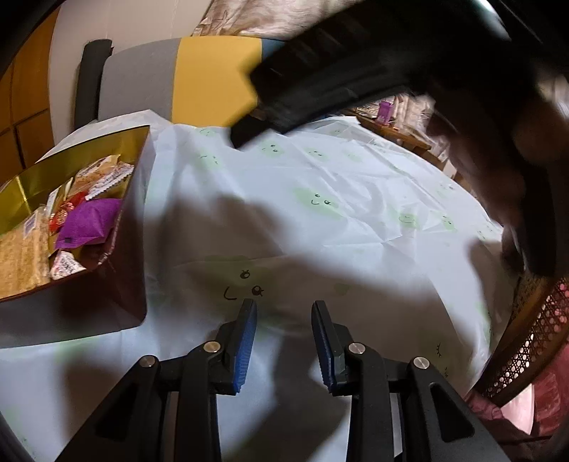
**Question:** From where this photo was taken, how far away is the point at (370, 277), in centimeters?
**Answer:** 16.3

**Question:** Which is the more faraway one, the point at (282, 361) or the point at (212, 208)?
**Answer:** point at (212, 208)

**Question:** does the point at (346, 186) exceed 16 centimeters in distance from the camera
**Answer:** Yes.

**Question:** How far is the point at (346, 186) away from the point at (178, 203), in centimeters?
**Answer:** 21.4

